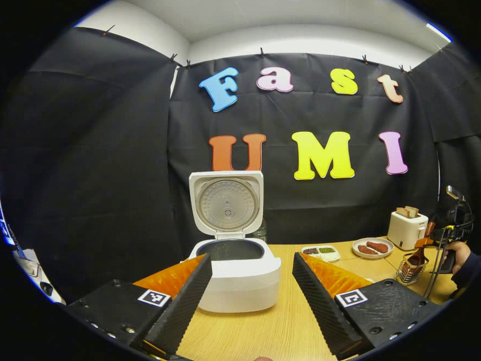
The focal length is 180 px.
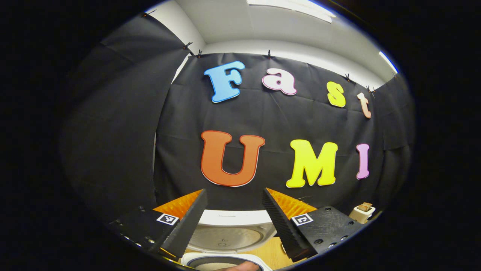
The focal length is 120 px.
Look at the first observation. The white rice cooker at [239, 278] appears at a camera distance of 291 mm.
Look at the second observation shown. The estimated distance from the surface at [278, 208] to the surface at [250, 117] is 543 mm.
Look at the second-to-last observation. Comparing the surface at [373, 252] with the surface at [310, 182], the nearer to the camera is the surface at [373, 252].
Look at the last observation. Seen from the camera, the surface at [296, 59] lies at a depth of 693 mm.
